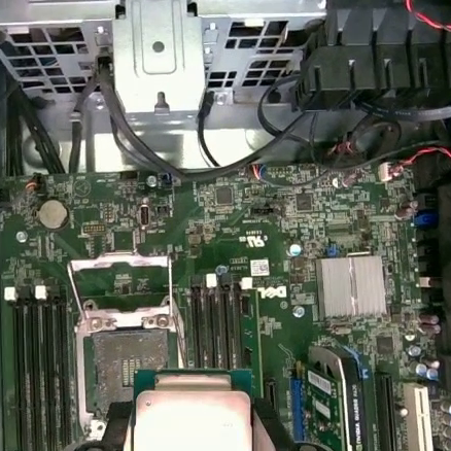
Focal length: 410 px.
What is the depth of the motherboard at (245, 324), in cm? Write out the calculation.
Physical size ≈ 30.7 cm
Edges: (1, 324), (438, 324)
Size in pixels = 438 − 1 = 437 px
Depth = focal length × physical size ÷ size in pixels = 410 × 30.7 ÷ 437 = 28.8 cm
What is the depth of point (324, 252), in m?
0.29
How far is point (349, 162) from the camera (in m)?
0.29
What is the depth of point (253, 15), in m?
0.23
